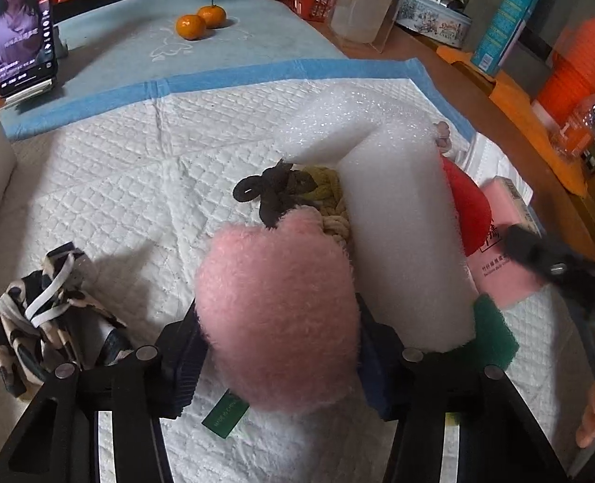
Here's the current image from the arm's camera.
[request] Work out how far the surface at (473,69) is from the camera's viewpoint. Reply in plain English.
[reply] Looks like 412 millimetres.
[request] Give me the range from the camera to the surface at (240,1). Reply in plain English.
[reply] 332 millimetres or so.
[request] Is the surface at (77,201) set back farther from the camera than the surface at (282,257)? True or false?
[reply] true
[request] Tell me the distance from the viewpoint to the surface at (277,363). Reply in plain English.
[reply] Looks like 84 millimetres.
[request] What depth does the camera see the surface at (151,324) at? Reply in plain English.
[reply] The camera is 113 millimetres from the surface at (151,324).
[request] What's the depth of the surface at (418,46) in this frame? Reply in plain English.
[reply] Close to 393 millimetres.
